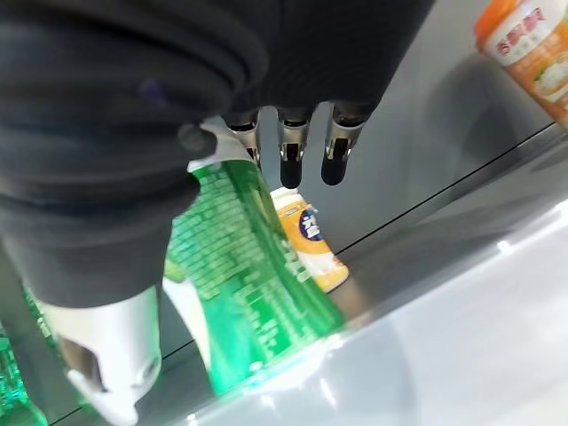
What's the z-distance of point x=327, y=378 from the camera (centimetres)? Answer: ~9.4 centimetres
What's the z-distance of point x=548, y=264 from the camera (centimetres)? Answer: ~8.9 centimetres
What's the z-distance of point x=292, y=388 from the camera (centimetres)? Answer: ~9.8 centimetres
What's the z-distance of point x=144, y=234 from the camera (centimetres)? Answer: ~5.6 centimetres
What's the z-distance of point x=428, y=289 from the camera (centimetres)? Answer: ~9.2 centimetres
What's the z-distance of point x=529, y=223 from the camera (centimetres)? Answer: ~10.6 centimetres
